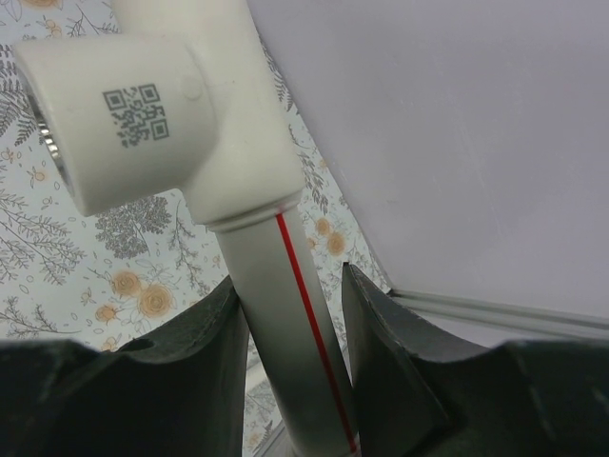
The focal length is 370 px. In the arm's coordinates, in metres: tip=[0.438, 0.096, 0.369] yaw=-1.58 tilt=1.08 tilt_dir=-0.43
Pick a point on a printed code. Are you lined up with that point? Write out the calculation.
Printed code: at (136, 109)
Where the gripper would land if lowered straight down: (112, 260)
Error right in the image ≈ -0.071 m, ignoring height (the point only appears right of the landing spot because of the viewpoint)
Error up in the image ≈ 0.038 m
Image right, in the arm's axes = (cos(yaw), sin(yaw)) = (cos(-1.58), sin(-1.58)) = (-0.009, -1.000)
Image up, in the arm's axes = (-sin(yaw), cos(yaw)) = (1.000, -0.009)
Move = error right · image right + error up · image up = -0.071 · (-0.009, -1.000) + 0.038 · (1.000, -0.009) = (0.039, 0.071) m
Goal = tip + move = (0.438, 0.096) + (0.039, 0.071) = (0.477, 0.167) m
Length of the move = √(0.039² + 0.071²) = 0.081 m
Lined up (within 0.02 m)? 0.081 ≥ 0.02, so no
